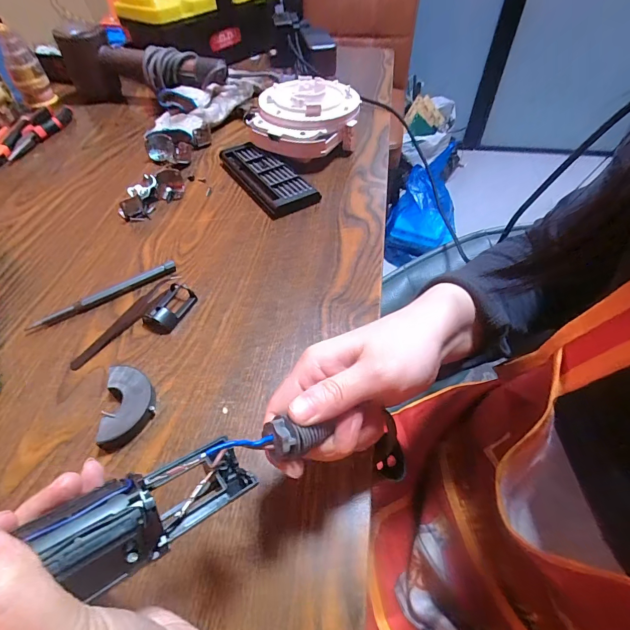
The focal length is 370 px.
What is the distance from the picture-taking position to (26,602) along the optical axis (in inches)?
3.98

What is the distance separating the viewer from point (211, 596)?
0.679 ft

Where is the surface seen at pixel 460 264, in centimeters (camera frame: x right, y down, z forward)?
(22.0, -7.7, 55.9)

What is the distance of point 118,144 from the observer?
1.810ft

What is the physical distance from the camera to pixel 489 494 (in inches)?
12.95

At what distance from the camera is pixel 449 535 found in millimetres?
344

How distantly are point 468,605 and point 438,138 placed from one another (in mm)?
1656

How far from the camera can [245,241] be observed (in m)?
0.411

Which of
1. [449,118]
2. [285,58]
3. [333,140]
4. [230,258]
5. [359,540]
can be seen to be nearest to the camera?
[359,540]

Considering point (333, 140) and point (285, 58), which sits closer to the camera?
point (333, 140)

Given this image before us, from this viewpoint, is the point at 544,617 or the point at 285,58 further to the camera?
the point at 285,58

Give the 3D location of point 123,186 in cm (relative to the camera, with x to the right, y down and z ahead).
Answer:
(-24.6, -16.5, 47.7)

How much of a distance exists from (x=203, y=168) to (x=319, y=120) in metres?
0.169

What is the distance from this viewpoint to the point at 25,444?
0.866ft

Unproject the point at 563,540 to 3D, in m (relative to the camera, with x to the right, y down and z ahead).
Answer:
(0.175, 0.159, 0.261)

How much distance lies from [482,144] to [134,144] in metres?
1.903

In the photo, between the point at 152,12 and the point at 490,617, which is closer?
the point at 490,617

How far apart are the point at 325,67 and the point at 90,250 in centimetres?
56.4

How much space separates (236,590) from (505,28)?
6.849ft

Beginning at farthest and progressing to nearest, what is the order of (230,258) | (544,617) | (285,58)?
(285,58)
(230,258)
(544,617)

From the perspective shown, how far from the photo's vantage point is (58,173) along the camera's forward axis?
0.506 meters

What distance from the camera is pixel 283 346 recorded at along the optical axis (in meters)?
0.320

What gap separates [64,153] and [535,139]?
92.32 inches
